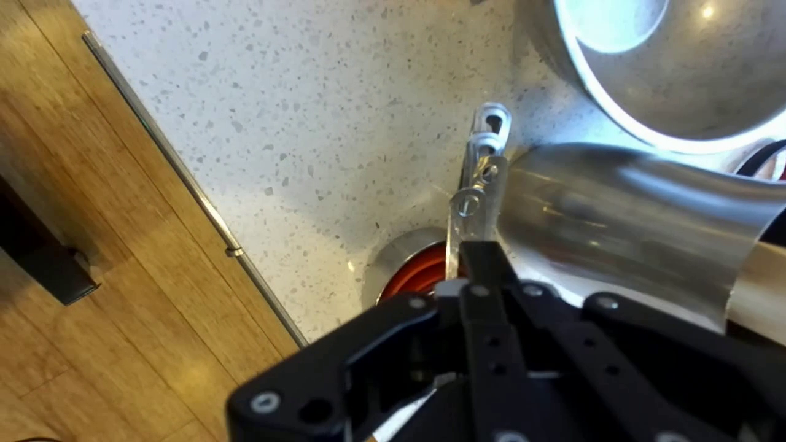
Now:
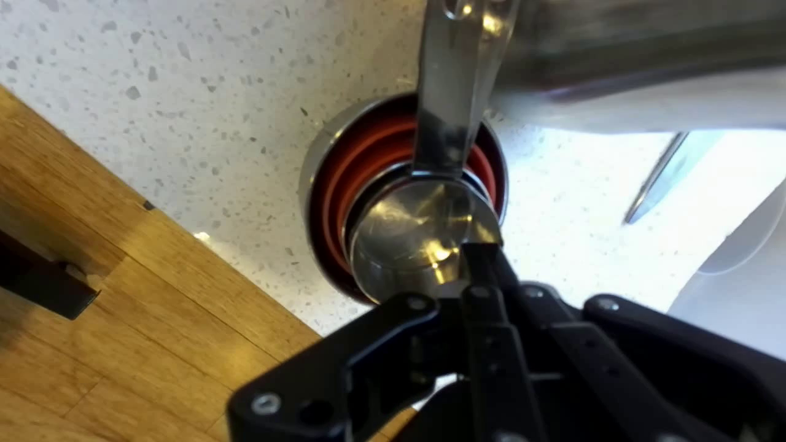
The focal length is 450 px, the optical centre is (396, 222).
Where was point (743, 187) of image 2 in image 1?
hidden
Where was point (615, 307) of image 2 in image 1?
on the gripper
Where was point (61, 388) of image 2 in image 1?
[28, 368]
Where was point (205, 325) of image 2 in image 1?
[184, 339]
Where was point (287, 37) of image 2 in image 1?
[380, 174]
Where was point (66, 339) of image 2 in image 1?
[49, 322]
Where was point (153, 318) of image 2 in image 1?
[138, 321]
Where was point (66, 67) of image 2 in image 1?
[233, 168]
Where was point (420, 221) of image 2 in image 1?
hidden
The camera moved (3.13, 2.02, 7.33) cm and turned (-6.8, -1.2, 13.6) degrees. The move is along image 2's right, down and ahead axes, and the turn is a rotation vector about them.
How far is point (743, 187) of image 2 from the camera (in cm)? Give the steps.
Same point in image 1: hidden, so can't triangulate
Depth ≈ 30.1 cm
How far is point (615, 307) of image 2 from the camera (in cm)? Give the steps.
Same point in image 1: it moves with the camera, so can't triangulate
Depth ≈ 11.8 cm
